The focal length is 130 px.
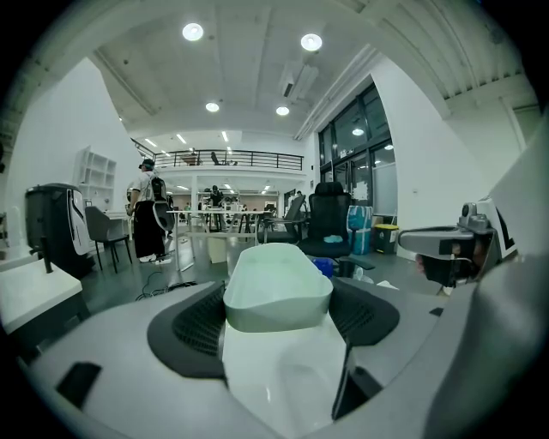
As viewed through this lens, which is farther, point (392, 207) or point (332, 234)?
point (392, 207)

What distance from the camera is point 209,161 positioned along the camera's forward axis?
5.495 m

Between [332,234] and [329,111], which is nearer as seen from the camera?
[332,234]

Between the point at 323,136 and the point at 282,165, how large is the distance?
230.9cm

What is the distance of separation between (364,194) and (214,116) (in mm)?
6625

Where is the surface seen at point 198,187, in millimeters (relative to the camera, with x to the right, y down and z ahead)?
(-3759, -1539, 5784)

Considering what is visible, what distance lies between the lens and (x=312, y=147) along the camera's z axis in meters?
5.221

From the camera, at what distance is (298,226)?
1360mm

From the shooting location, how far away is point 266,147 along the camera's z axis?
19.356 feet

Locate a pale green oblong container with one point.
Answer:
(276, 278)

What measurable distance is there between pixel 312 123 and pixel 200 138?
5530 millimetres

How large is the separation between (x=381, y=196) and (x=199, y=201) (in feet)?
21.312

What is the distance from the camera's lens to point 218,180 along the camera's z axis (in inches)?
221.36

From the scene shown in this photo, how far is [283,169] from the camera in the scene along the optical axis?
574.4 centimetres

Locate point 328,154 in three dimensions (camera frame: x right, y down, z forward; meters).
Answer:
(2.204, -2.630, 4.807)

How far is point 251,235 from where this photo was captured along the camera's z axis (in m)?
1.628

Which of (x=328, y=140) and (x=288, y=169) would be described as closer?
(x=328, y=140)

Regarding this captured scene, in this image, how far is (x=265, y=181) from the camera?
19.971 ft
